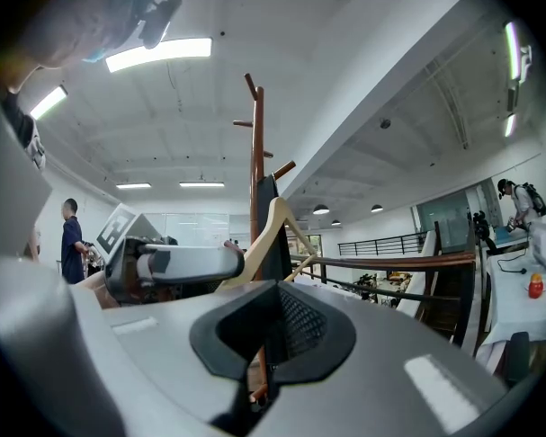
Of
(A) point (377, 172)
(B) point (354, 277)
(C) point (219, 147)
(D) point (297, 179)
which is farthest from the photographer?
(B) point (354, 277)

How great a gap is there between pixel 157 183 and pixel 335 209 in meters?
7.86

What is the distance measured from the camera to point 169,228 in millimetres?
3980

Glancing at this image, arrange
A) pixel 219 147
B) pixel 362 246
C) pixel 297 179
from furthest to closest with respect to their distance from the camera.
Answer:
pixel 362 246
pixel 219 147
pixel 297 179

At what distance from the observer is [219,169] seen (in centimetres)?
406.0

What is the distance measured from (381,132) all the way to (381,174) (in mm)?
2184

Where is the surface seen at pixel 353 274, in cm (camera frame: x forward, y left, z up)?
(518.2, -348.1, -247.8)

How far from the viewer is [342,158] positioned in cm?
338.0

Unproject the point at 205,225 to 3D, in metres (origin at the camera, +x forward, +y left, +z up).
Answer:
(4.353, 2.286, -0.234)

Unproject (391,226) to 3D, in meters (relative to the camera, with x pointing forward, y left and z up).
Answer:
(4.494, -4.861, -0.336)

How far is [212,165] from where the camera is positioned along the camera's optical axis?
12.683 ft

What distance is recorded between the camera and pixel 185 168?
381.4cm

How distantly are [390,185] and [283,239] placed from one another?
6285 millimetres

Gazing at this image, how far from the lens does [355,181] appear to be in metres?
4.46

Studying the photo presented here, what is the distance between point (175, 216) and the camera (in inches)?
162.66

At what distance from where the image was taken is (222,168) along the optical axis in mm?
4045

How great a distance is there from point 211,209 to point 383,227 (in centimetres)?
694.2

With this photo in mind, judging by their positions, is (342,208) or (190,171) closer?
(190,171)

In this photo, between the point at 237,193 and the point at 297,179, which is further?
the point at 237,193

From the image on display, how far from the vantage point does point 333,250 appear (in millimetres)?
7058

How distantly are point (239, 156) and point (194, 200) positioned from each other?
2321 millimetres

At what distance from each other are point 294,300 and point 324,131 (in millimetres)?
1628
